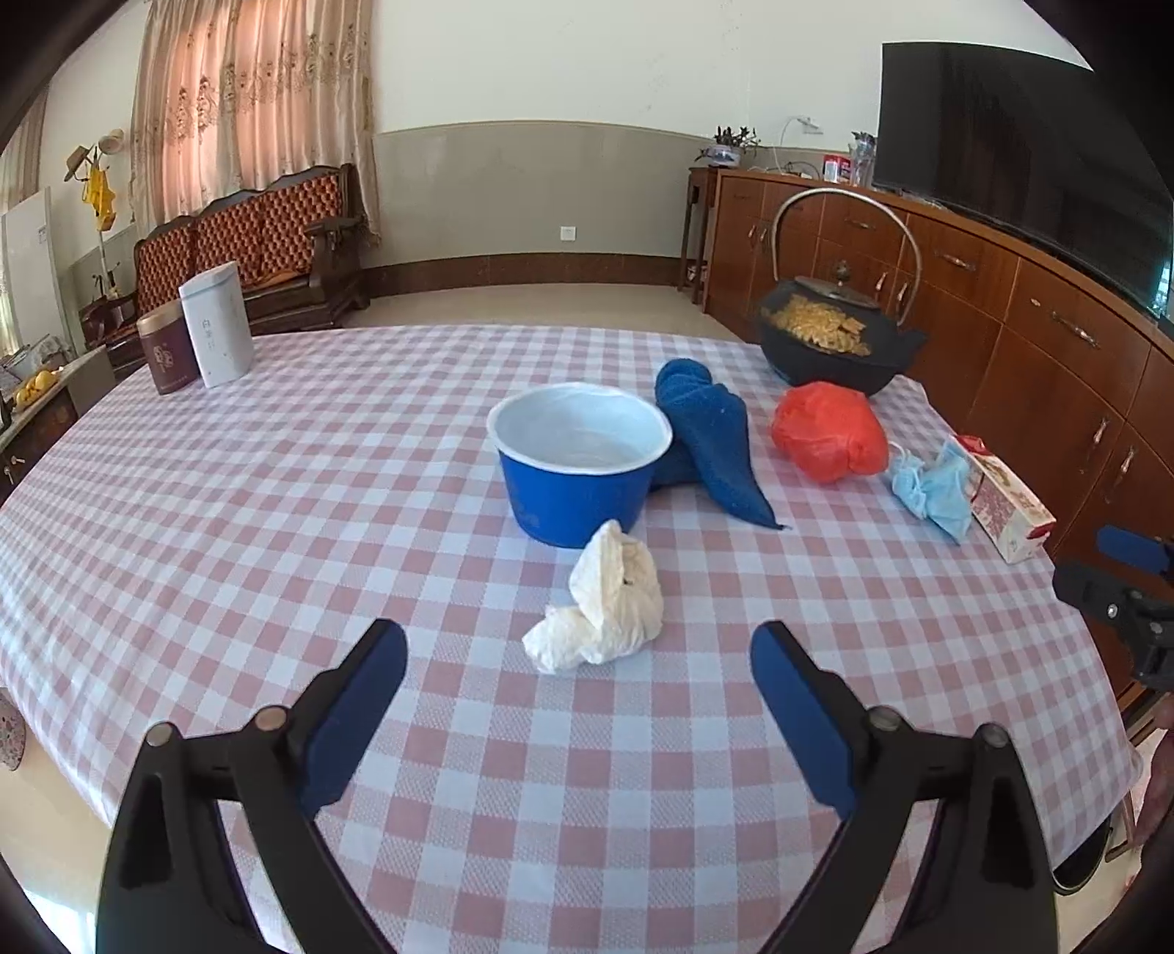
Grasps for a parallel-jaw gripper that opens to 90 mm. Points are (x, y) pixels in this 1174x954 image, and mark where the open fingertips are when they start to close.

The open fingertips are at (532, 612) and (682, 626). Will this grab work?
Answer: Yes

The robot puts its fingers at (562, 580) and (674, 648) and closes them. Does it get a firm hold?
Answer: Yes

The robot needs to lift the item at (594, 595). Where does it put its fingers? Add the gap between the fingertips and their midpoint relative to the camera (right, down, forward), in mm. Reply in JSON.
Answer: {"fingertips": [[552, 584], [671, 660]], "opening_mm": 58, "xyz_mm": [14, 47, 169]}

